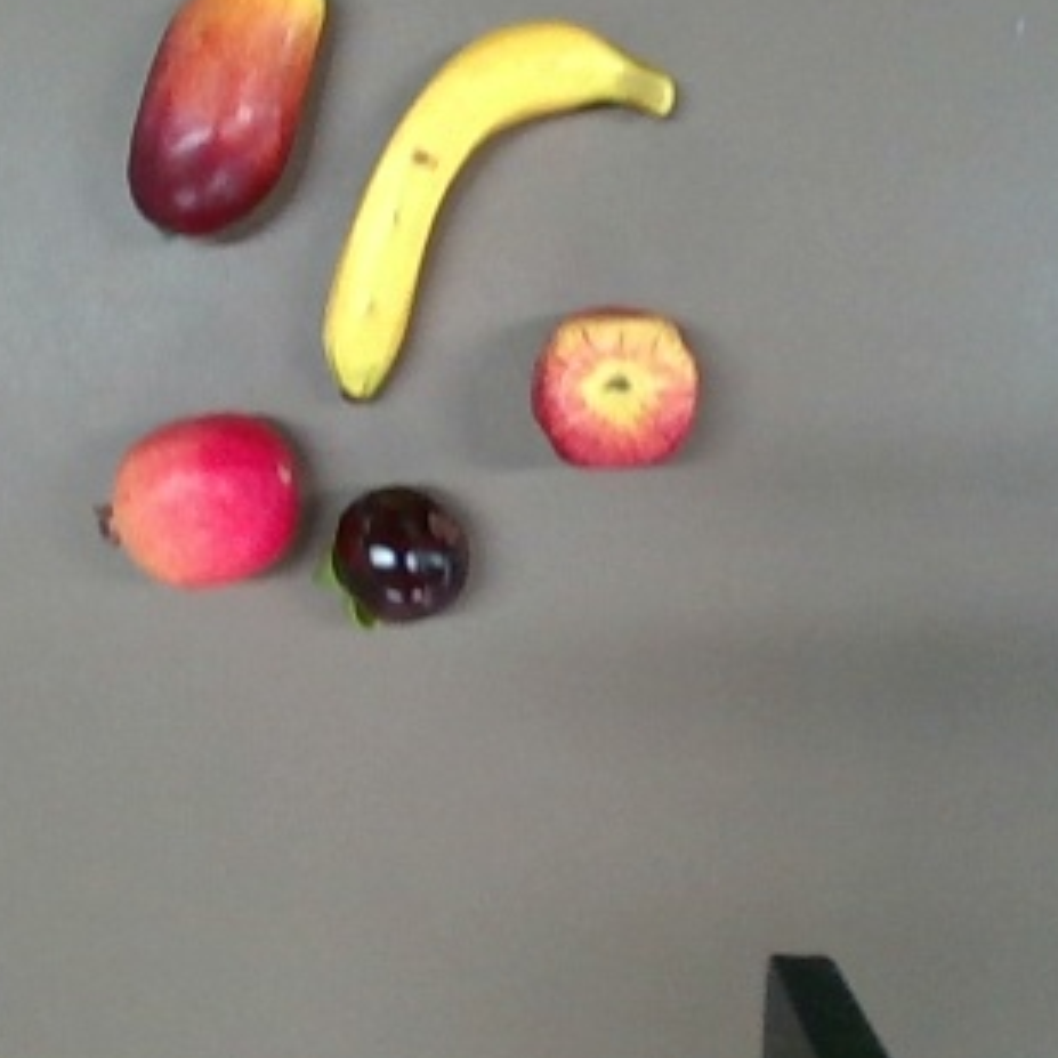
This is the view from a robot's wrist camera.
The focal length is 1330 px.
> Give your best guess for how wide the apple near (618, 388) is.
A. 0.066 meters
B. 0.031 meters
A
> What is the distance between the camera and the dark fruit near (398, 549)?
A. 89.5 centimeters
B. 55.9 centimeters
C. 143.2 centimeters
B
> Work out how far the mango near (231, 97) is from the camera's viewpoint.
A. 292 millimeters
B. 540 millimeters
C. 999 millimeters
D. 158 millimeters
B
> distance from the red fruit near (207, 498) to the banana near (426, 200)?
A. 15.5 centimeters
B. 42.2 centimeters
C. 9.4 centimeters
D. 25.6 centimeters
A
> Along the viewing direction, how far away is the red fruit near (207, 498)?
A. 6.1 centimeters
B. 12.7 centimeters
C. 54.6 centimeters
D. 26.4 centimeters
C
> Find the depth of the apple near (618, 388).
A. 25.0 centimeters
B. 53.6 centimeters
B
